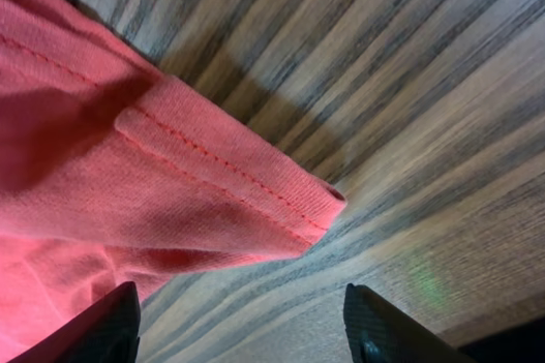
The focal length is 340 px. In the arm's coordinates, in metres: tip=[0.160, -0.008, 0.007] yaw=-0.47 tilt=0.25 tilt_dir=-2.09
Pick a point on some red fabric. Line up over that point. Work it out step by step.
Red fabric: pixel (101, 185)
Spot straight below the gripper: (249, 270)
Error right in the picture ≈ -0.028 m
Error up in the picture ≈ 0.044 m
Picture right, in the arm's axes = (cos(yaw), sin(yaw)) = (cos(-0.47), sin(-0.47)) = (0.892, -0.453)
Picture up, in the arm's axes = (-sin(yaw), cos(yaw)) = (0.453, 0.892)
Move = error right * picture right + error up * picture up = -0.028 * (0.892, -0.453) + 0.044 * (0.453, 0.892) = (-0.005, 0.052) m
Target = tip + move = (0.160, -0.008) + (-0.005, 0.052) = (0.155, 0.044) m
Distance to move = sqrt((-0.005)^2 + 0.052^2) = 0.052 m
Already lined up (within 0.02 m)? 0.052 >= 0.02, so no
